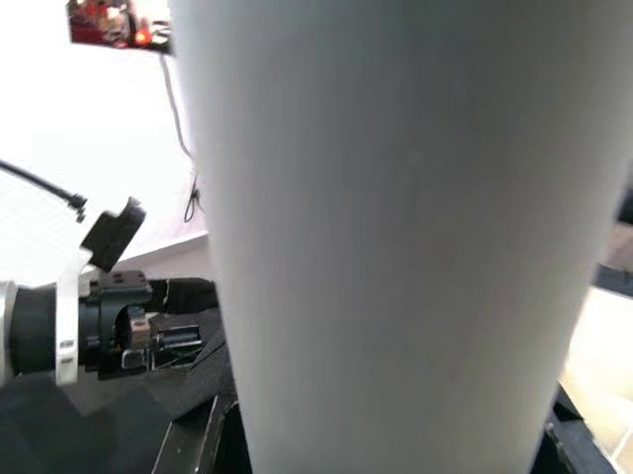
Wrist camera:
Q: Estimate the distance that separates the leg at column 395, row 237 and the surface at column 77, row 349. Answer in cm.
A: Approximately 24.3 cm.
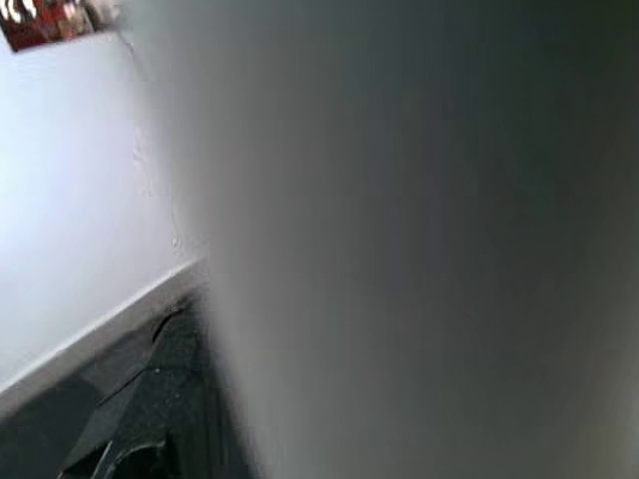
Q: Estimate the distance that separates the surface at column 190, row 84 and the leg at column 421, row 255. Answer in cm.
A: Approximately 3.8 cm.
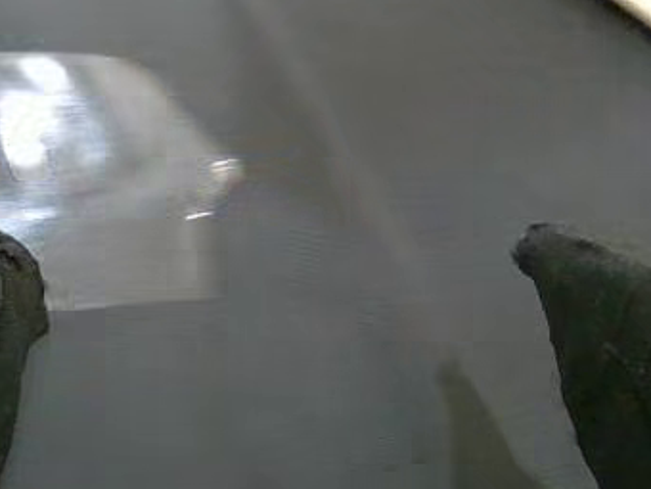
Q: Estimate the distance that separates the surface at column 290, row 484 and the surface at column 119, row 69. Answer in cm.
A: Approximately 8.9 cm.
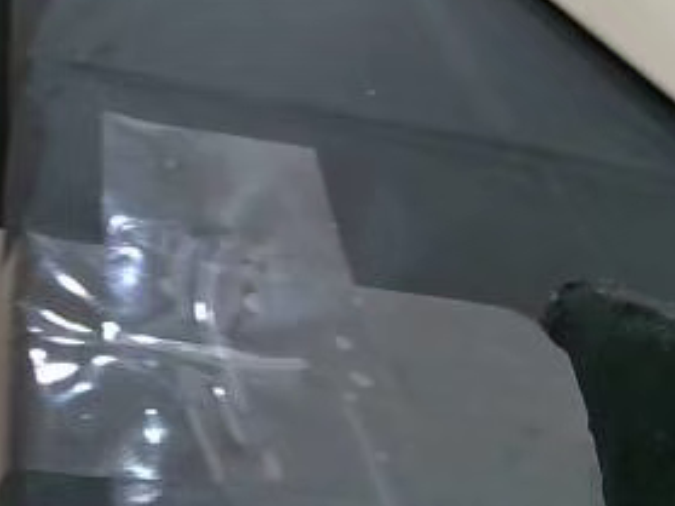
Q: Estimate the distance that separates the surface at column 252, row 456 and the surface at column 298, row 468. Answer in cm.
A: Approximately 0.9 cm.
